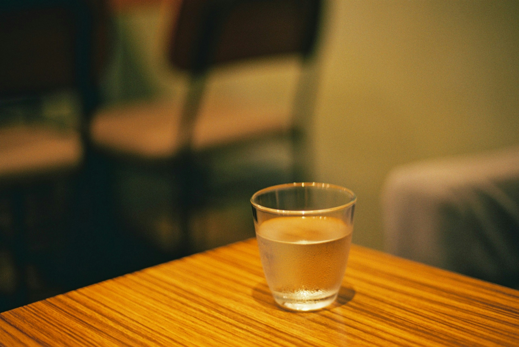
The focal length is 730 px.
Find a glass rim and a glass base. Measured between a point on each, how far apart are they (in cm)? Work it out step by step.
Glass rim: pixel (302, 211), depth ≈ 54.5 cm
Glass base: pixel (304, 300), depth ≈ 54.9 cm
Gap across the image ≈ 6.7 cm
Depth gap = 54.9 - 54.5 = 0.4 cm
Total distance = sqrt(gap across the image^2 + depth gap^2) = sqrt(6.7^2 + 0.4^2) = 6.7 cm
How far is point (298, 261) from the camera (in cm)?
53.5
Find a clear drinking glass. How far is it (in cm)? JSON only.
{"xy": [303, 241], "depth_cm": 53.6}
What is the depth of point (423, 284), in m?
0.59
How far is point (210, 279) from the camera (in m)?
0.61
